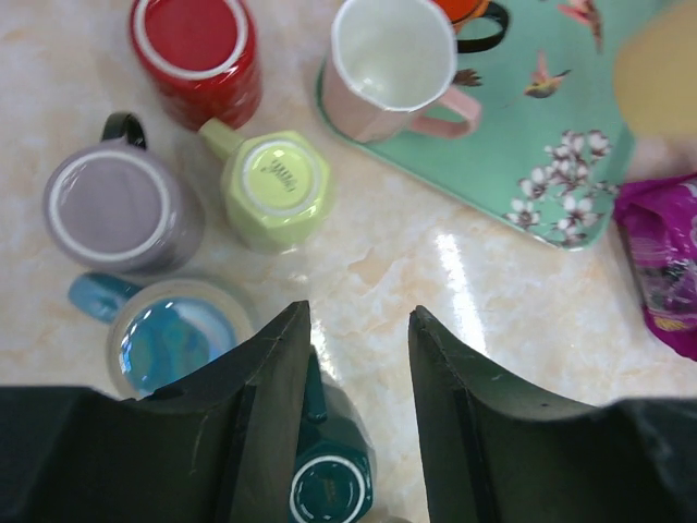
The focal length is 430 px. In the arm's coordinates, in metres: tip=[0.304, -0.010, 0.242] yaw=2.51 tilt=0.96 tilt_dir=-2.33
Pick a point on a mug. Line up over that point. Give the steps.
Mug: at (120, 213)
Where the gripper would land: (313, 304)
Offset right in the image ≈ -0.129 m
Offset up in the image ≈ 0.059 m
Image right, in the arm's axes = (cos(yaw), sin(yaw)) = (cos(2.51), sin(2.51)) = (-0.807, 0.590)
Image up, in the arm's axes = (-sin(yaw), cos(yaw)) = (-0.590, -0.807)
Move = offset right × image right + offset up × image up = -0.129 × (-0.807, 0.590) + 0.059 × (-0.590, -0.807) = (0.069, -0.124) m
New position = tip + move = (0.304, -0.010) + (0.069, -0.124) = (0.373, -0.134) m
Distance to move = √(0.069² + (-0.124)²) = 0.142 m
Already lined up (within 0.02 m)? 0.142 ≥ 0.02, so no
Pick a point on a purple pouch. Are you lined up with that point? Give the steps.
Purple pouch: at (655, 209)
Where the gripper would land: (313, 304)
Offset right in the image ≈ 0.294 m
Offset up in the image ≈ 0.083 m
Image right, in the arm's axes = (cos(yaw), sin(yaw)) = (cos(2.51), sin(2.51)) = (-0.807, 0.590)
Image up, in the arm's axes = (-sin(yaw), cos(yaw)) = (-0.590, -0.807)
Move = offset right × image right + offset up × image up = 0.294 × (-0.807, 0.590) + 0.083 × (-0.590, -0.807) = (-0.286, 0.106) m
New position = tip + move = (0.304, -0.010) + (-0.286, 0.106) = (0.018, 0.096) m
Distance to move = √((-0.286)² + 0.106²) = 0.305 m
Lined up (within 0.02 m)? 0.305 ≥ 0.02, so no
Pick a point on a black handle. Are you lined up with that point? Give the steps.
Black handle: at (122, 124)
Where the gripper would land: (313, 304)
Offset right in the image ≈ -0.139 m
Offset up in the image ≈ 0.125 m
Image right, in the arm's axes = (cos(yaw), sin(yaw)) = (cos(2.51), sin(2.51)) = (-0.807, 0.590)
Image up, in the arm's axes = (-sin(yaw), cos(yaw)) = (-0.590, -0.807)
Move = offset right × image right + offset up × image up = -0.139 × (-0.807, 0.590) + 0.125 × (-0.590, -0.807) = (0.038, -0.183) m
New position = tip + move = (0.304, -0.010) + (0.038, -0.183) = (0.342, -0.193) m
Distance to move = √(0.038² + (-0.183)²) = 0.187 m
Lined up (within 0.02 m)? 0.187 ≥ 0.02, so no
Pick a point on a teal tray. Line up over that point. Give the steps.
Teal tray: at (542, 166)
Where the gripper would land: (313, 304)
Offset right in the image ≈ 0.221 m
Offset up in the image ≈ 0.135 m
Image right, in the arm's axes = (cos(yaw), sin(yaw)) = (cos(2.51), sin(2.51)) = (-0.807, 0.590)
Image up, in the arm's axes = (-sin(yaw), cos(yaw)) = (-0.590, -0.807)
Move = offset right × image right + offset up × image up = 0.221 × (-0.807, 0.590) + 0.135 × (-0.590, -0.807) = (-0.258, 0.021) m
New position = tip + move = (0.304, -0.010) + (-0.258, 0.021) = (0.046, 0.011) m
Distance to move = √((-0.258)² + 0.021²) = 0.259 m
Already lined up (within 0.02 m)? 0.259 ≥ 0.02, so no
